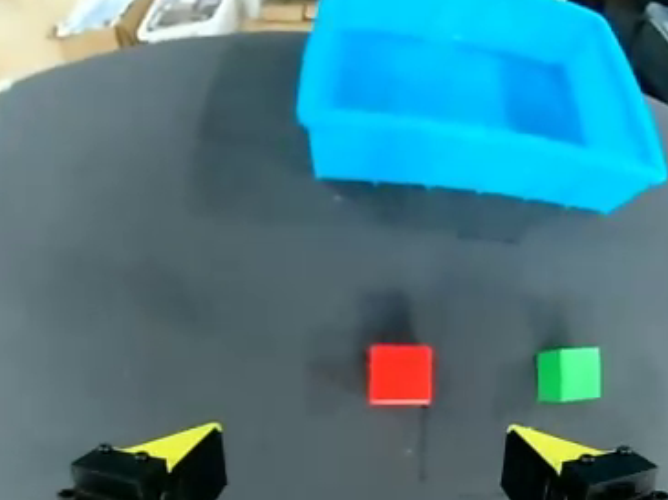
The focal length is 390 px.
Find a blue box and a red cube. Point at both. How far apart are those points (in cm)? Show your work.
Blue box: at (467, 169), depth ~ 21.6 cm
Red cube: at (401, 372), depth ~ 18.8 cm
Gap across the image ~ 12.0 cm
Depth gap = 21.6 - 18.8 = 2.8 cm
Straight-line distance = sqrt(gap across the image**2 + depth gap**2) = sqrt(12.0**2 + 2.8**2) = 12.3 cm
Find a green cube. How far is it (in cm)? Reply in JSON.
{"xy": [568, 372], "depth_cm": 19.4}
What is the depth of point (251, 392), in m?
0.207
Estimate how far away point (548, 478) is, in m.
0.067
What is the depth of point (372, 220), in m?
0.235
